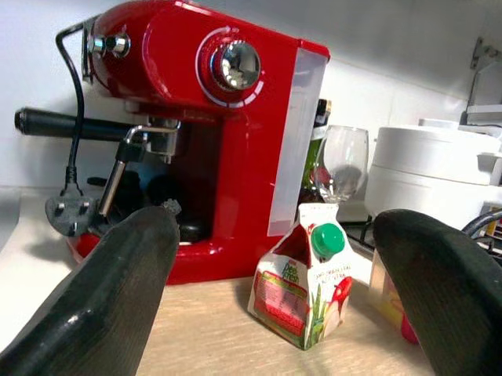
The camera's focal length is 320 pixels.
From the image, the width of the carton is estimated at 84 mm.
